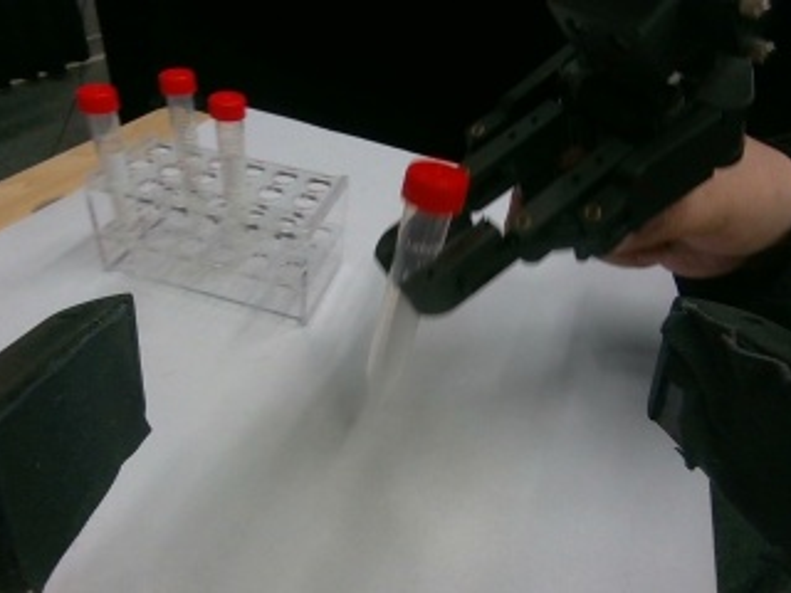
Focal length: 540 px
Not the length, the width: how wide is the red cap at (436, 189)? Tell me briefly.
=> In reality, the red cap at (436, 189) is 2.0 cm wide.
